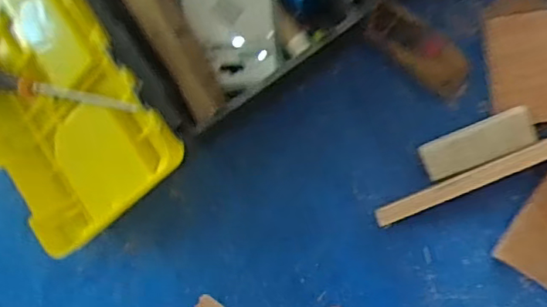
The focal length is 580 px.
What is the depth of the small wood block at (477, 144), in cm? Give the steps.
Edges: (422, 165), (532, 121)
Physical size: about 11.8 cm
Size in the image = sqrt((532 - 422)^2 + (165 - 121)^2) = 118 px
Depth = focal length * physical size / size in the image = 580 * 11.8 / 118 = 58.0 cm
